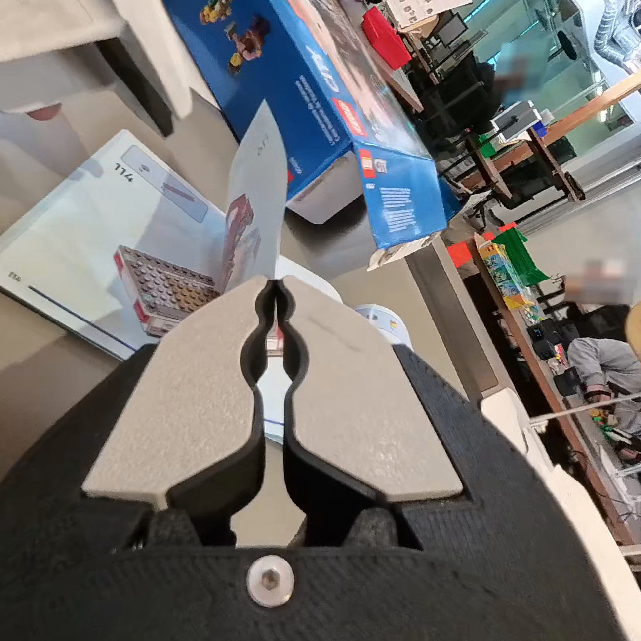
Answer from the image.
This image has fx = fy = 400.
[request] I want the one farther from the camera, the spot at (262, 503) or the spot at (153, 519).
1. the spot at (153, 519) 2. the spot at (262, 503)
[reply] 2. the spot at (262, 503)
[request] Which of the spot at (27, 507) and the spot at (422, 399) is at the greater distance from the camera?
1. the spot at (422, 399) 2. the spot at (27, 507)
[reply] 1. the spot at (422, 399)
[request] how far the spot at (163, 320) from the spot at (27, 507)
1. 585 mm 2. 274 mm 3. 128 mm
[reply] 3. 128 mm
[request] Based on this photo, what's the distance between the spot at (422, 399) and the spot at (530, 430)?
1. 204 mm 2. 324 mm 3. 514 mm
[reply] 3. 514 mm
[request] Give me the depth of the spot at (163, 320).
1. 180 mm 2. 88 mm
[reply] 1. 180 mm
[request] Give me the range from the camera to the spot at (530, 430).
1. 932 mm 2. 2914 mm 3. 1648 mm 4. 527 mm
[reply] 4. 527 mm
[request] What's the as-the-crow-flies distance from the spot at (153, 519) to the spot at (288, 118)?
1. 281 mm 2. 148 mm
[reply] 1. 281 mm
